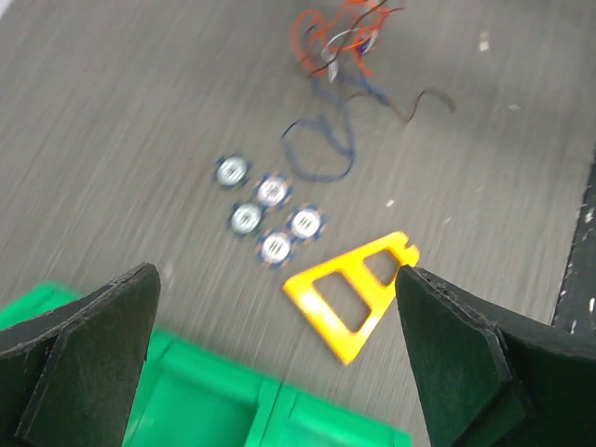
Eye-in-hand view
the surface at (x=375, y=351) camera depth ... 39.3 centimeters
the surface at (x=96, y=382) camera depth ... 9.6 centimeters
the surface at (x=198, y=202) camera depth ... 42.6 centimeters
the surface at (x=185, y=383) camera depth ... 37.9 centimeters
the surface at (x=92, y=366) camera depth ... 9.4 centimeters
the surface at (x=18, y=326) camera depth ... 8.7 centimeters
